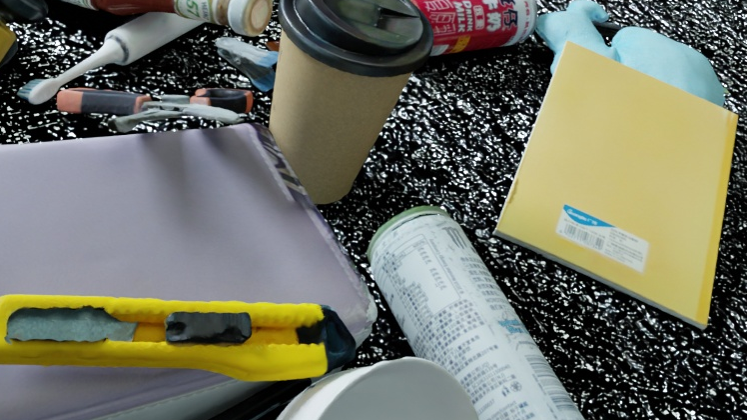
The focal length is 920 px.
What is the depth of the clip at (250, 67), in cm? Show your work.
Edge pixels: (215, 42), (276, 62)
Real span ≈ 4.7 cm
Span in pixels = √((276 − 215)² + (62 − 42)²) = 64 px
Depth = focal length × real span / span in pixels = 920 × 4.7 / 64 = 67.6 cm
